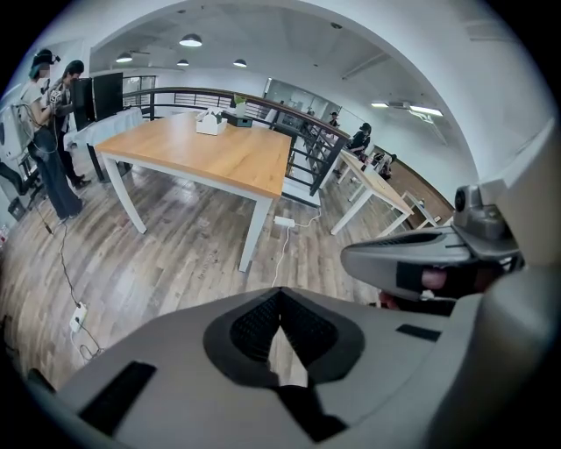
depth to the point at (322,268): 119cm.
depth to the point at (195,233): 97cm.
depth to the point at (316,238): 143cm.
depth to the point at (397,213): 339cm.
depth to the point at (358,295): 112cm.
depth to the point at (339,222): 147cm.
